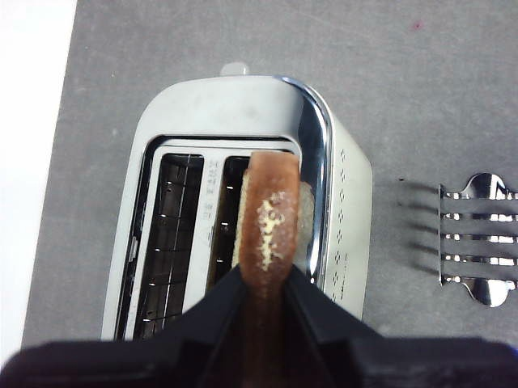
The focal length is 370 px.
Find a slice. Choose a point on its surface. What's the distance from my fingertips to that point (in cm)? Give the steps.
Where the fingertips would meet: at (264, 268), depth ≈ 13.3 cm
Slice: at (268, 219), depth ≈ 10.4 cm
Forward = object depth − fingertip depth = 10.4 − 13.3 = -2.9 cm
Right of the fingertips ≈ 0.1 cm
Down from the fingertips ≈ -2.0 cm
Distance = √(forward² + right² + down²) = √((-2.9)² + 0.1² + (-2.0)²) = 3.5 cm
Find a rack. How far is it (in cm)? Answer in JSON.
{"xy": [478, 239], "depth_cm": 33.1}
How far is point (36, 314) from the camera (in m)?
0.56
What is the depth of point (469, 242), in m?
0.33
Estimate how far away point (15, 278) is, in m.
0.55
